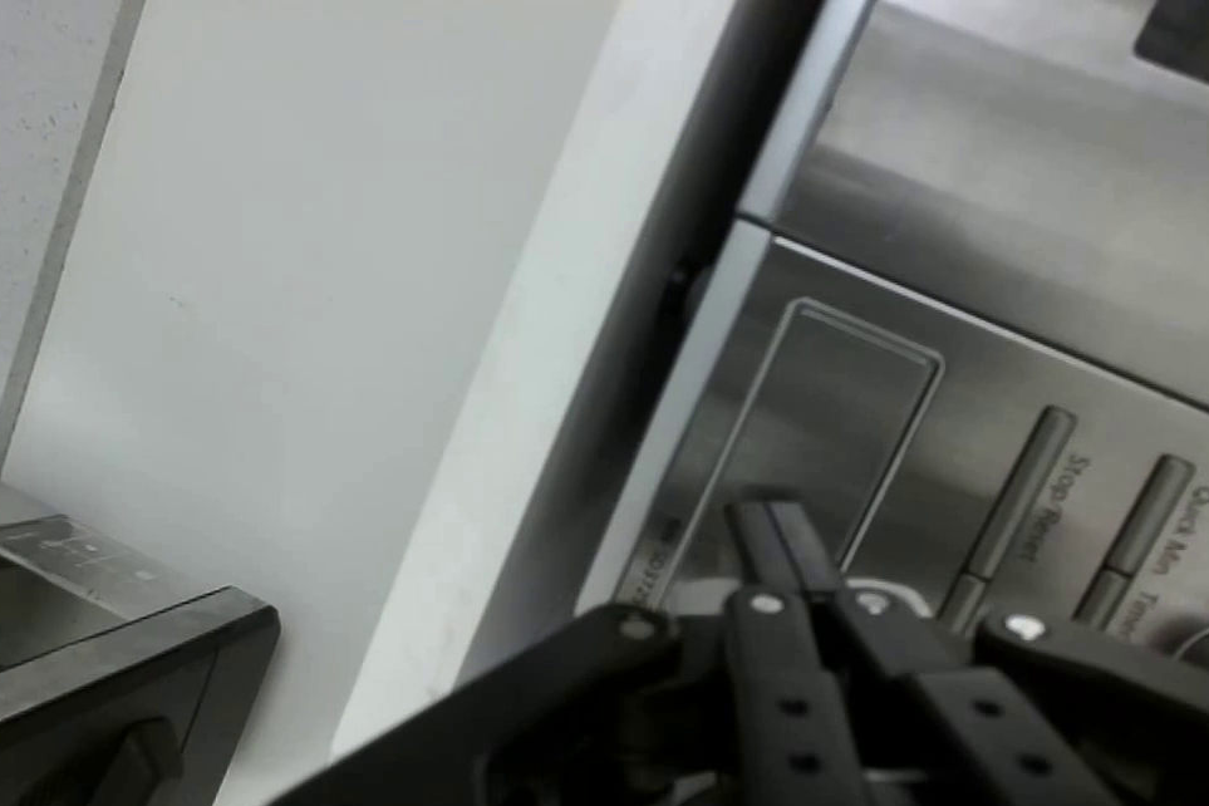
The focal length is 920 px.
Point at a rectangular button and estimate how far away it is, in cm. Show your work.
Position in the image: (1038, 456)
Endpoints: (975, 574), (1064, 410)
Span in the image = sqrt((1064 - 975)^2 + (574 - 410)^2) = 187 px
Physical span ≈ 3.4 cm
Depth = focal length * physical span / span in the image = 920 * 3.4 / 187 = 16.7 cm
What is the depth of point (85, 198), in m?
0.584
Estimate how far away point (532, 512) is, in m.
0.181
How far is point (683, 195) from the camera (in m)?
0.184
